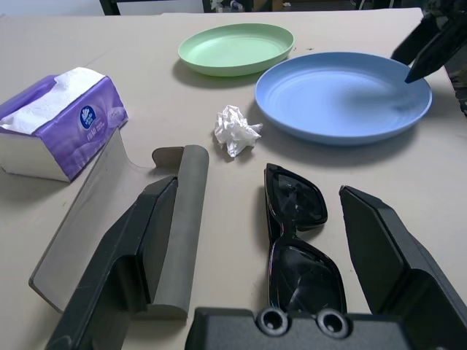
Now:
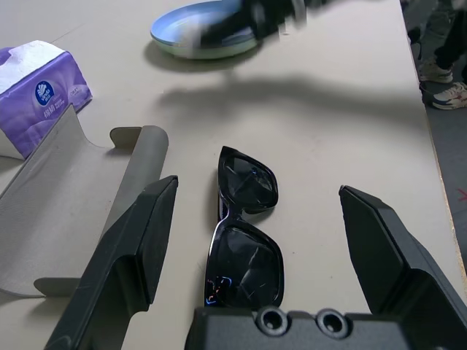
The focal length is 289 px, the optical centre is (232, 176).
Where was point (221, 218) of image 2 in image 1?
[272, 236]
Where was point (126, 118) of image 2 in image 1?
[163, 137]
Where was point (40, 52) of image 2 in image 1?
[83, 78]
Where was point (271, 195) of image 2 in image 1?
[320, 212]
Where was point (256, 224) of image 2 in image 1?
[310, 242]
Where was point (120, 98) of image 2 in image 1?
[155, 118]
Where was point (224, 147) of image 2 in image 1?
[268, 164]
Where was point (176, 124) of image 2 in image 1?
[214, 142]
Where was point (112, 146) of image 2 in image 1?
[153, 166]
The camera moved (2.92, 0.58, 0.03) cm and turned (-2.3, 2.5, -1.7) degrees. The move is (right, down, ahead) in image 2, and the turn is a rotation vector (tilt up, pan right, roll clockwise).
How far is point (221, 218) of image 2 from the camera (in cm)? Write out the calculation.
Match in image 1: (272, 236)
Lens distortion: small
Corrected for the turn = (272, 236) rotated by (2.3, -2.5, 1.7) degrees = (257, 225)
Parallax in x = 257 − 221 = 36 px
Pixels from centre = 257 − 232 = 25 px
Depth = (focal length × move right − pixels from centre × move ahead) ÷ parallax = (289 × 2.92 − 25 × 0.03) ÷ 36 = (843.88 − 0.75) ÷ 36 = 843.13 ÷ 36 = 23.4 cm
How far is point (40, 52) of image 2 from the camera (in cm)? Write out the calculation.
Match in image 1: (83, 78)
Lens distortion: small
Corrected for the turn = (83, 78) rotated by (2.3, -2.5, 1.7) degrees = (68, 58)
Parallax in x = 68 − 40 = 28 px
Pixels from centre = 68 − 232 = -164 px
Depth = (focal length × move right − pixels from centre × move ahead) ÷ parallax = (289 × 2.92 − (-164) × 0.03) ÷ 28 = (843.88 − (-4.92)) ÷ 28 = 848.8 ÷ 28 = 30.3 cm
